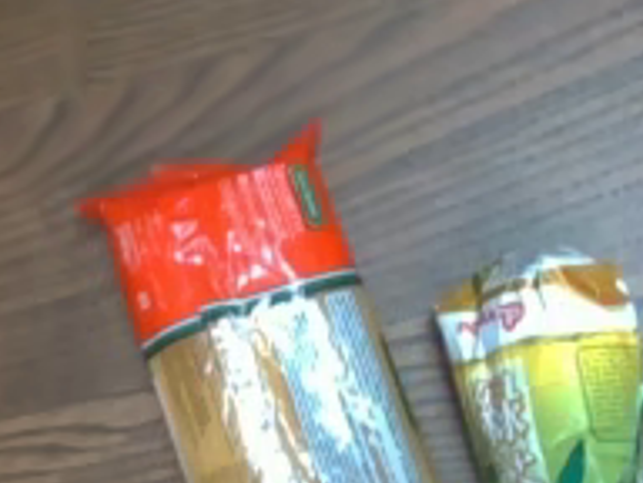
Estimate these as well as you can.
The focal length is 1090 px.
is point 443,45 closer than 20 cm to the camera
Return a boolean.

false

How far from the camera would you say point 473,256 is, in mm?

Its depth is about 406 mm.

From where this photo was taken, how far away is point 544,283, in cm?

Close to 34.7 cm.

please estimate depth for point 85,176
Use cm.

About 43.1 cm from the camera.

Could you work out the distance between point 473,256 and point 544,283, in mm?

It's about 61 mm.

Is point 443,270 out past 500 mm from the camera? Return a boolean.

false

